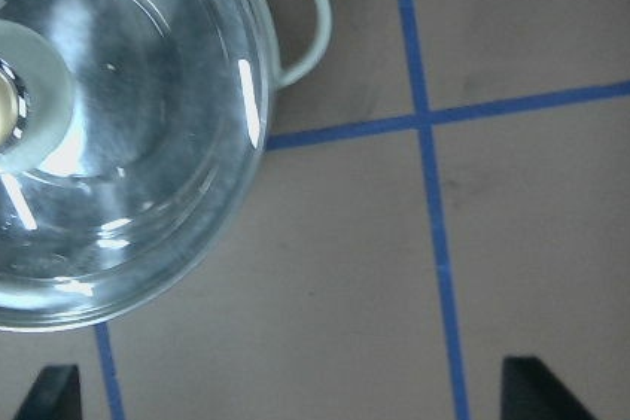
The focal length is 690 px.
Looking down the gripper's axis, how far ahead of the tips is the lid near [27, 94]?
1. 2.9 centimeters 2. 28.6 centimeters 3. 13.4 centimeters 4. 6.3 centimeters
3
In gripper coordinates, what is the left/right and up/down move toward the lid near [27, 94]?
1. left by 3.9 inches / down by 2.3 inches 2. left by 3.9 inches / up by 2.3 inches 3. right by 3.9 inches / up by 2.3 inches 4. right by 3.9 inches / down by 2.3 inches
2
